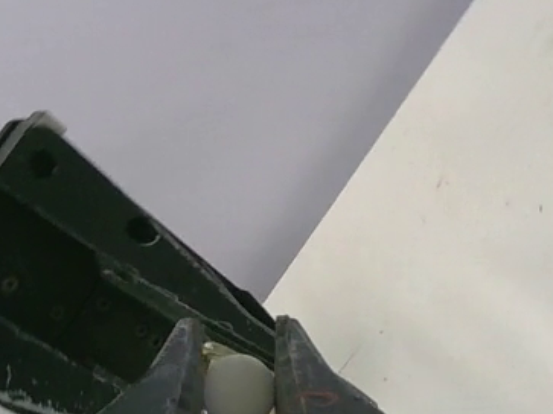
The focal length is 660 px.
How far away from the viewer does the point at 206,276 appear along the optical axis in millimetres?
184

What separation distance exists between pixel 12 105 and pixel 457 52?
0.479 meters

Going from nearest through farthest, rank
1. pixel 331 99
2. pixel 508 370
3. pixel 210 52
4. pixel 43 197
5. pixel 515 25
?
pixel 43 197, pixel 508 370, pixel 515 25, pixel 210 52, pixel 331 99

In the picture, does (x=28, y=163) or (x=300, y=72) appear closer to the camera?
(x=28, y=163)

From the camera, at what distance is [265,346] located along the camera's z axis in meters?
0.180

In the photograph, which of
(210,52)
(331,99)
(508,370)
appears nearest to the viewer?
(508,370)

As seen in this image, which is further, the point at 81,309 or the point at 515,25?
the point at 515,25

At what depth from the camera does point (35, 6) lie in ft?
2.195

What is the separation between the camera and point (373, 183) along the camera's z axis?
73.4 centimetres

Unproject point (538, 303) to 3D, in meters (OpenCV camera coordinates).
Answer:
(0.183, 0.068, 0.462)

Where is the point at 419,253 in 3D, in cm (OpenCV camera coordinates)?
(12.9, 4.3, 60.2)

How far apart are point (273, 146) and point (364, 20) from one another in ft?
0.585

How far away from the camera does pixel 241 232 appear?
0.805 metres

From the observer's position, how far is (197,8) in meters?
0.717

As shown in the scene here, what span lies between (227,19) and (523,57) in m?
0.307

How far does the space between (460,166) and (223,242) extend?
310 mm

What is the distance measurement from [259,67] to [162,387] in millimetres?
683

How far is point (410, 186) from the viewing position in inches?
26.44

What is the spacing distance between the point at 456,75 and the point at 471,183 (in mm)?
166

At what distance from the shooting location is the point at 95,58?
0.699 m

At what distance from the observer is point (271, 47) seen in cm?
75.3

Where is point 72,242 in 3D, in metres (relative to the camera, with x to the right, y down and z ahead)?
(-0.061, 0.011, 0.194)
